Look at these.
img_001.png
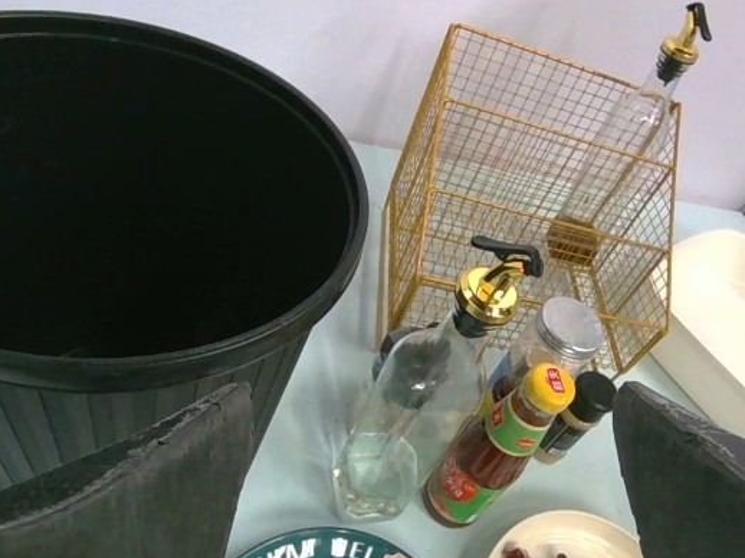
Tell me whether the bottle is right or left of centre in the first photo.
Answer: right
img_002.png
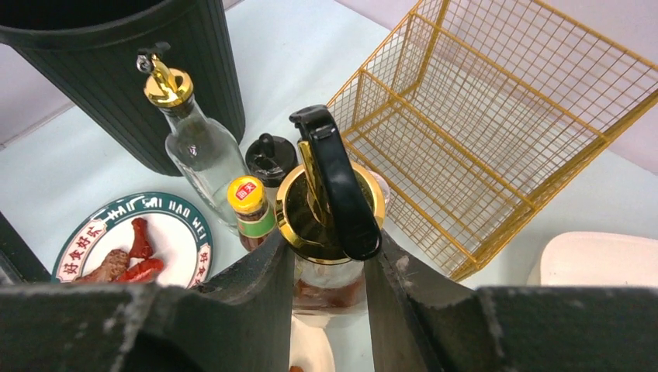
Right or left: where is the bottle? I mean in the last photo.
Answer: left
